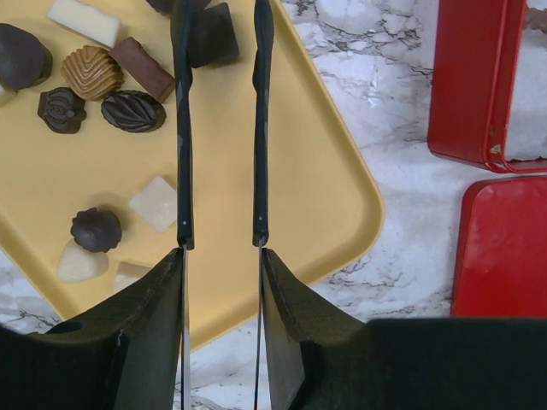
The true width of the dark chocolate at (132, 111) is 0.023 m.
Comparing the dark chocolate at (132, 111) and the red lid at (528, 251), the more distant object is the red lid.
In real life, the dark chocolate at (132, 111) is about 0.035 m long.
